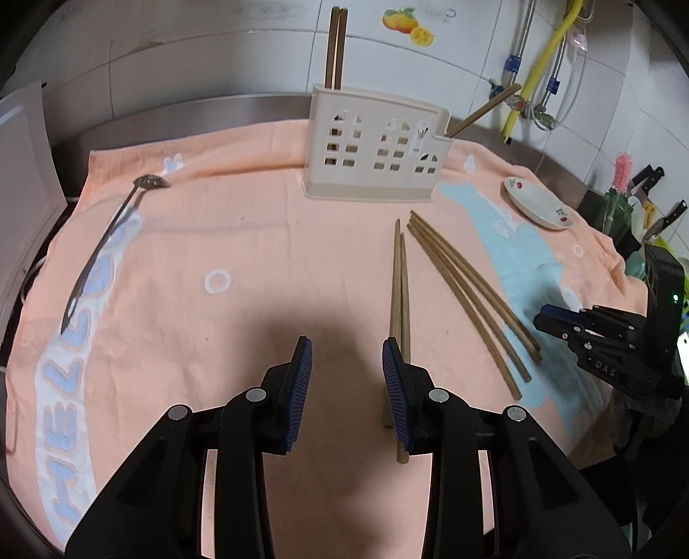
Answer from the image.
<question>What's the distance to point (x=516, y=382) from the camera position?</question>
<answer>It's roughly 19.5 centimetres from the lens.</answer>
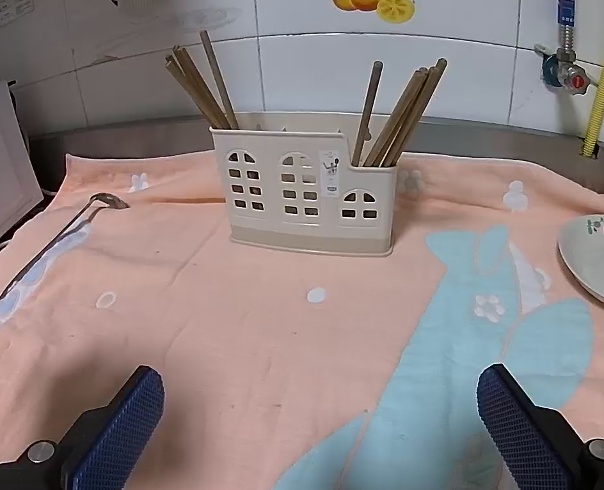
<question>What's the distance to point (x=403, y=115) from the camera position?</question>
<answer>It's roughly 30.5 centimetres from the lens.</answer>
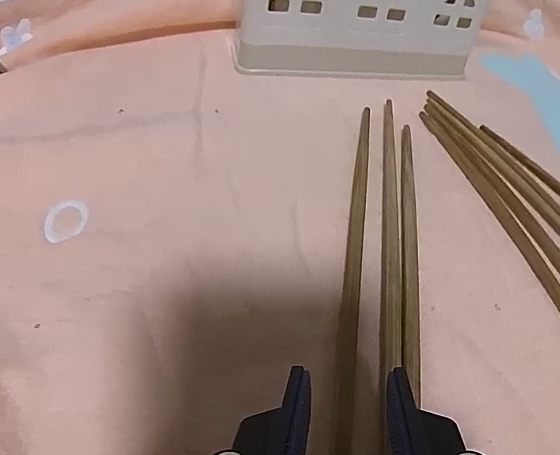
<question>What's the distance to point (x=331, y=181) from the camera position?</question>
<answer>It's roughly 22.4 centimetres from the lens.</answer>
